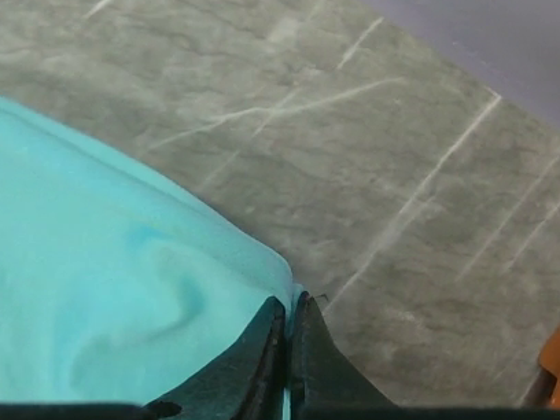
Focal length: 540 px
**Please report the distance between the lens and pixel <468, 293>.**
approx. 250 millimeters

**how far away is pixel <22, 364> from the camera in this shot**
approx. 200 millimeters

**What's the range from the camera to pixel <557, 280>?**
approx. 263 millimeters

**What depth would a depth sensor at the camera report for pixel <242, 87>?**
approx. 223 millimeters

